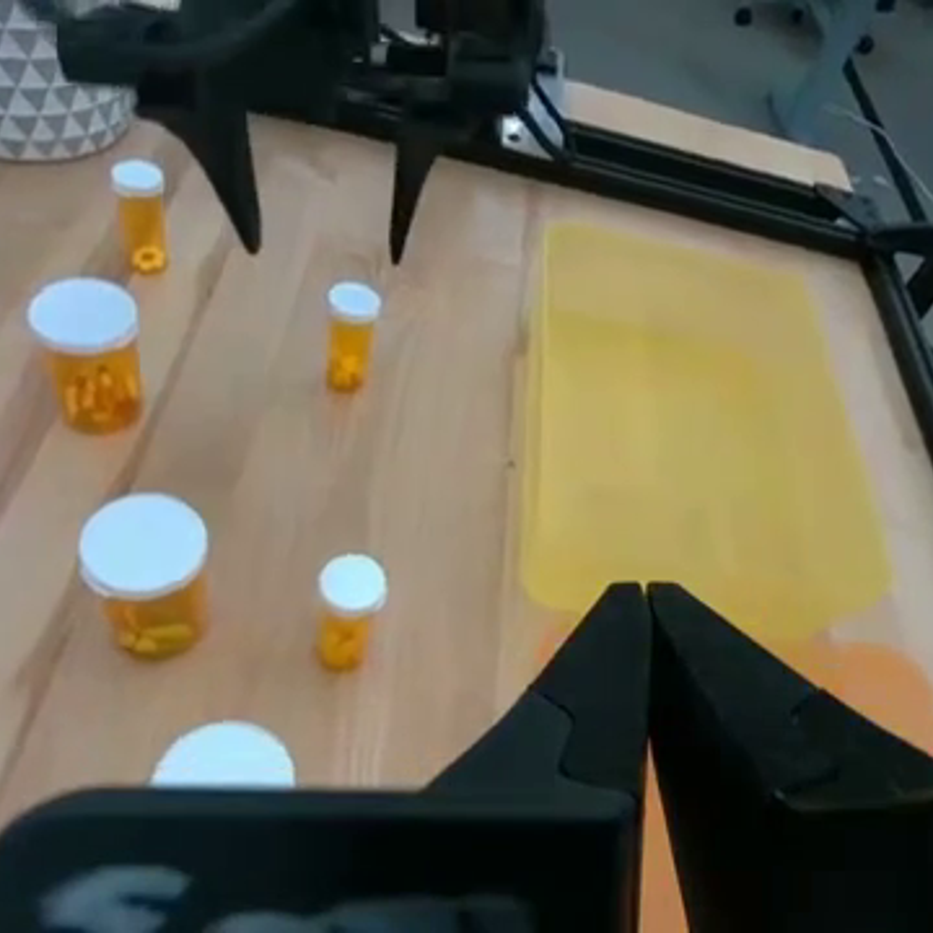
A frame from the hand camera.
Turning the camera which way, right or left, would fail to move the white cap seen at (143, 548) toward the centre of the frame? -> right
Would pulling the medicine bottle seen at (84, 312) to the left bring it closer to the centre of the photo? -> no
